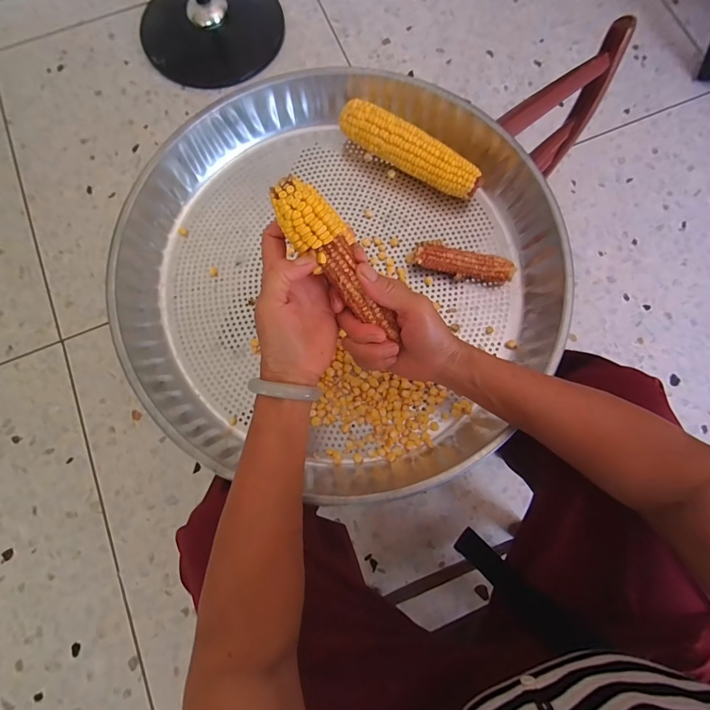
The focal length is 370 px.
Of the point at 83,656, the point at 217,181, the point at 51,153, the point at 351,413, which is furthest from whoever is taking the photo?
the point at 51,153

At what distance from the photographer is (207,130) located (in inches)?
17.73

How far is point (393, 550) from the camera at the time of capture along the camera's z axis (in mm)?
759

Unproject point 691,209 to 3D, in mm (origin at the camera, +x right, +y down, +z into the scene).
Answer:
(839, -362, 918)

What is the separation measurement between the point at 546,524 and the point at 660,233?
88.7 centimetres

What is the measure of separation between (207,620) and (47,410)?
2.623ft

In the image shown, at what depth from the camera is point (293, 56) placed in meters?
1.004

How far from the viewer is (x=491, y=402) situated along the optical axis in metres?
0.330

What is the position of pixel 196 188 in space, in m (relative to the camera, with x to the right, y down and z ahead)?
(-0.206, -0.216, 0.476)

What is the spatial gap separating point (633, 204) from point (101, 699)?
5.247ft

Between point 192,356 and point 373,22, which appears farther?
point 373,22

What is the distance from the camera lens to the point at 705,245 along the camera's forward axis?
89.8 centimetres

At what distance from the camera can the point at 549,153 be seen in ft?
2.247

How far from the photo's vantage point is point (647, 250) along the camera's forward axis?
88.7cm

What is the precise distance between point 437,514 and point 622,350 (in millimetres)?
564

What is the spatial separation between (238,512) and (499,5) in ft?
4.775

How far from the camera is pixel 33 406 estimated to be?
2.654 feet

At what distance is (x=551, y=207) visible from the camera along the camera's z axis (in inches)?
16.56

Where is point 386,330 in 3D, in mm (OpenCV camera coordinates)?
(27, -21, 321)

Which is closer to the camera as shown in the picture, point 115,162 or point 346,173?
point 346,173

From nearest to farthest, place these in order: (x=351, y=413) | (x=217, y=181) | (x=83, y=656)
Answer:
(x=351, y=413) < (x=217, y=181) < (x=83, y=656)

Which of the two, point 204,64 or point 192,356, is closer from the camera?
point 192,356

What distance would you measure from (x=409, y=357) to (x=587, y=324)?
71.0cm
